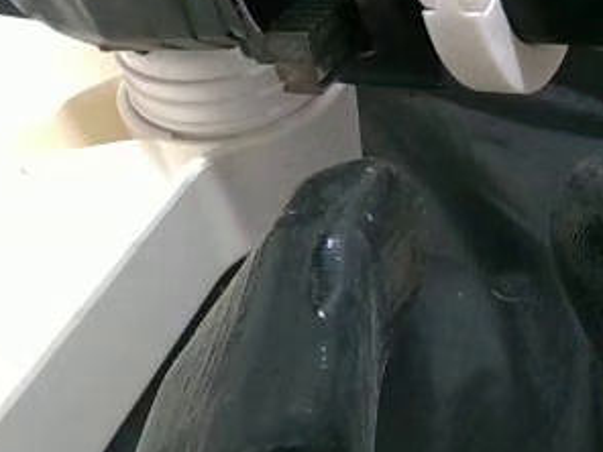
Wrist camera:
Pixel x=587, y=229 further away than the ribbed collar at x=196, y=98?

No

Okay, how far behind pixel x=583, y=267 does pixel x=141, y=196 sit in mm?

74 mm

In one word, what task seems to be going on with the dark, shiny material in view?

Unclear

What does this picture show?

A close-up of dark, shiny, folded material beside a smooth white surface, with a white ribbed round part and dark equipment along the top.

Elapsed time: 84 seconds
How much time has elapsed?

84 seconds

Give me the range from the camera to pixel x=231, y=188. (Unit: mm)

170 mm

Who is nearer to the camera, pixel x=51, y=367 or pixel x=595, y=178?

Pixel x=595, y=178

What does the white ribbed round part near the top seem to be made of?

It seems to be made of plastic.

